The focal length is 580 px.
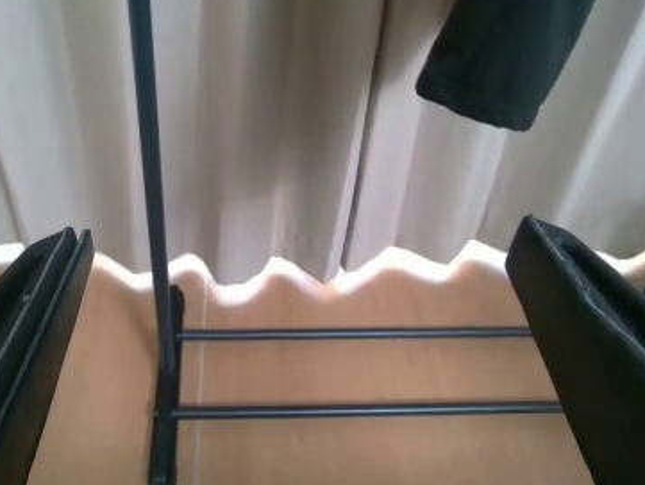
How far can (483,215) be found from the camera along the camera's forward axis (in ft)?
3.995

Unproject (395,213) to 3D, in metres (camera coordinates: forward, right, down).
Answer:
(1.172, 0.138, -0.055)

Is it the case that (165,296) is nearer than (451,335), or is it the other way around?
(165,296)

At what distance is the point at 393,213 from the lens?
45.93 inches

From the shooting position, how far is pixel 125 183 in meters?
1.002

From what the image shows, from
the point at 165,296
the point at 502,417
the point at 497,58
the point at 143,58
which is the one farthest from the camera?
the point at 502,417

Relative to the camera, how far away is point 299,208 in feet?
3.586

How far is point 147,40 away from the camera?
589 mm

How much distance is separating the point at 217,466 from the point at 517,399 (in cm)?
51.6

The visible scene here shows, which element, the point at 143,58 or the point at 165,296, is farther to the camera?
the point at 165,296

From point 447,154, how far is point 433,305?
297mm

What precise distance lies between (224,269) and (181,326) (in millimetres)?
141

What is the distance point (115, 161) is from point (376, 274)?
1.858ft

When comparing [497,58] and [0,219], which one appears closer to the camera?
[497,58]

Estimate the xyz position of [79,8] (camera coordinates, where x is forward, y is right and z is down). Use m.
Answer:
(0.818, -0.351, -0.338)

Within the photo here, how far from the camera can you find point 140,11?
0.569m

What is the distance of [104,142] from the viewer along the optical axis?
3.130 feet

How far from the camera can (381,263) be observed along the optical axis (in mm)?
1243

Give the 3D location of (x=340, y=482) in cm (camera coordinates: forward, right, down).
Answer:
(85.6, 2.4, 35.4)

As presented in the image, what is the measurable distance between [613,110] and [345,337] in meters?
0.612

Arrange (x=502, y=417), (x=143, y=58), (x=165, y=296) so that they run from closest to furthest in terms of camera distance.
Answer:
(x=143, y=58) < (x=165, y=296) < (x=502, y=417)

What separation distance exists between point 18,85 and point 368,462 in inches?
31.47

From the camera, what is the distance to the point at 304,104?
37.82 inches
